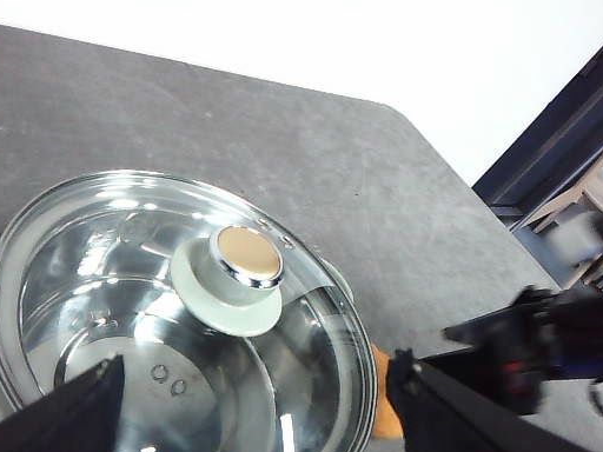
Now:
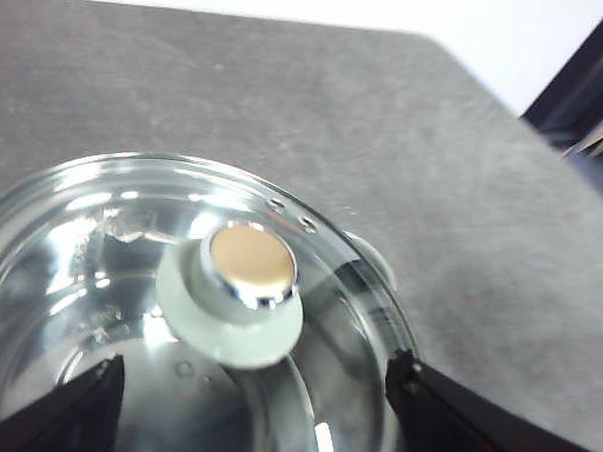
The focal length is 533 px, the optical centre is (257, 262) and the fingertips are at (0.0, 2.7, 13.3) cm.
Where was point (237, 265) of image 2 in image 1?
[237, 255]
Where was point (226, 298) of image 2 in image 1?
[227, 279]
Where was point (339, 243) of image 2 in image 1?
[310, 262]
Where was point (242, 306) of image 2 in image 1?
[238, 285]
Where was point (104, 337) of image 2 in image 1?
[105, 326]
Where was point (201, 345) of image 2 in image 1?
[203, 315]
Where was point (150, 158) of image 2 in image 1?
[167, 178]
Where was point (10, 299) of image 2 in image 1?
[46, 274]
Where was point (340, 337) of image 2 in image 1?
[303, 343]
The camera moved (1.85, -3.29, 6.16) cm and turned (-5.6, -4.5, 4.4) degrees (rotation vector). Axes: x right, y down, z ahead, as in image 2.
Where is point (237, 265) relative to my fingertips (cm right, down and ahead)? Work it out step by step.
Same point in image 1: (237, 255)
Lens distortion: small
Corrected for the turn = (237, 255) rotated by (5.6, 4.5, -4.4) degrees = (276, 203)
Shift in y = 203 − 265 = -62 px
Pixels from centre = 203 − 262 = -59 px
Depth = (focal length × move down − pixels from centre × move ahead) ÷ shift = (533 × (-3.29) − (-59) × 6.16) ÷ (-62) = (-1753.57 − (-363.44)) ÷ (-62) = -1390.13 ÷ (-62) = 22.4 cm
Right of the camera = (x − centre x) × depth ÷ focal length = (237 − 257) × 22.4 ÷ 533 = -0.8 cm
Down from the camera = (y − centre y) × depth ÷ focal length = (265 − 262) × 22.4 ÷ 533 = 0.1 cm
From the fingertips = (right, down, depth) − fingertips = (-0.8, 0.1, 22.4) − (0.0, 2.7, 13.3) = (-0.8, -2.6, 9.1) cm
Would closing now pinch that exact spot? no
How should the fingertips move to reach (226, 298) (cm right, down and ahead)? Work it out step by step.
Same point in image 1: (227, 279)
Lens distortion: small
Corrected for the turn = (227, 279) rotated by (5.6, 4.5, -4.4) degrees = (268, 228)
Shift in y = 228 − 298 = -70 px
Pixels from centre = 228 − 262 = -34 px
Depth = (focal length × move down − pixels from centre × move ahead) ÷ shift = (533 × (-3.29) − (-34) × 6.16) ÷ (-70) = (-1753.57 − (-209.44)) ÷ (-70) = -1544.13 ÷ (-70) = 22.1 cm
Right of the camera = (x − centre x) × depth ÷ focal length = (226 − 257) × 22.1 ÷ 533 = -1.3 cm
Down from the camera = (y − centre y) × depth ÷ focal length = (298 − 262) × 22.1 ÷ 533 = 1.5 cm
From the fingertips = (right, down, depth) − fingertips = (-1.3, 1.5, 22.1) − (0.0, 2.7, 13.3) = (-1.3, -1.2, 8.8) cm
Would closing now pinch that exact spot? no
